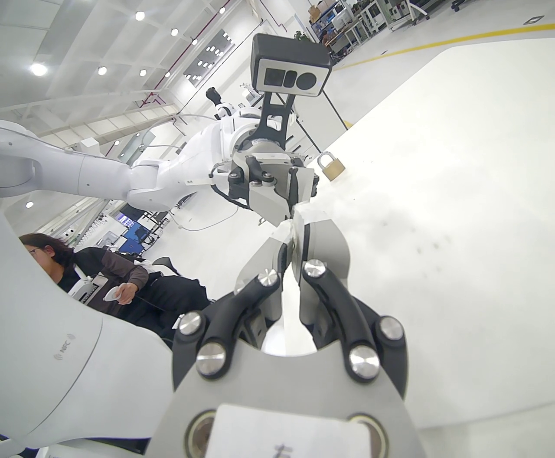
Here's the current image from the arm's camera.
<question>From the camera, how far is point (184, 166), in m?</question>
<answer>0.408 m.</answer>
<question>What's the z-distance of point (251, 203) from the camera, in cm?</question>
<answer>23.2 cm.</answer>
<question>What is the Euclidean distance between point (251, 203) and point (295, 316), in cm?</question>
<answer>18.0 cm.</answer>
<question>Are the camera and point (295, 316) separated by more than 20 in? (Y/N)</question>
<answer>N.</answer>
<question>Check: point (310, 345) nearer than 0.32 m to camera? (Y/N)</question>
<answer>Y.</answer>
